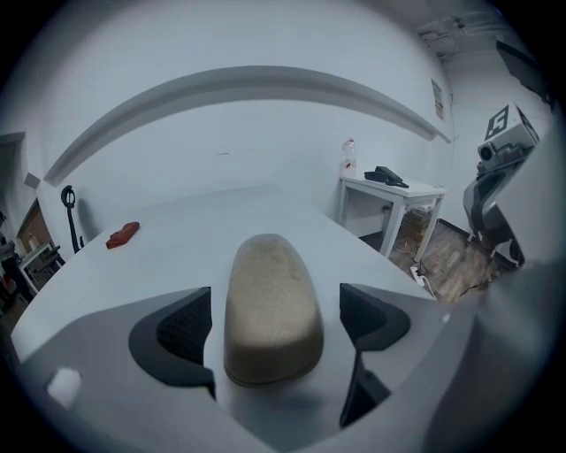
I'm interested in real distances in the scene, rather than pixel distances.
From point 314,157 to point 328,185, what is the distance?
24.5cm

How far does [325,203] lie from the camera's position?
1.041m

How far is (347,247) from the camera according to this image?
21.1cm

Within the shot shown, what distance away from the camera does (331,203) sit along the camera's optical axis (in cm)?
105.5

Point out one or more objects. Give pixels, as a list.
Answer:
- tan oblong block (269, 301)

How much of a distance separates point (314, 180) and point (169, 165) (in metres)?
1.009

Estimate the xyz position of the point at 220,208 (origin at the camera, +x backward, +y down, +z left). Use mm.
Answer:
(-462, -66, 229)

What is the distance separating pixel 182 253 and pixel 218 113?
0.858m

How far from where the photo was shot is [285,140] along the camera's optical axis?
2.560 feet

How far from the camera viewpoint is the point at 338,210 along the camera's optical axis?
1099mm

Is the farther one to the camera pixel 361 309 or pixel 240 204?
pixel 240 204

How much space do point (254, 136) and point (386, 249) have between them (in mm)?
1045

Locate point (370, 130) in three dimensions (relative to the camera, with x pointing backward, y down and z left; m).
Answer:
(-0.848, -0.797, -0.729)

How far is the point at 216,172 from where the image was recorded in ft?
2.529

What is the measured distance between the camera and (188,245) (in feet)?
0.816

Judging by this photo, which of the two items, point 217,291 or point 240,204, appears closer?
point 217,291

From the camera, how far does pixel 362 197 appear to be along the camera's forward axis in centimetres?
106.6

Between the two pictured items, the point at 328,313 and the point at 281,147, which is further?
the point at 281,147
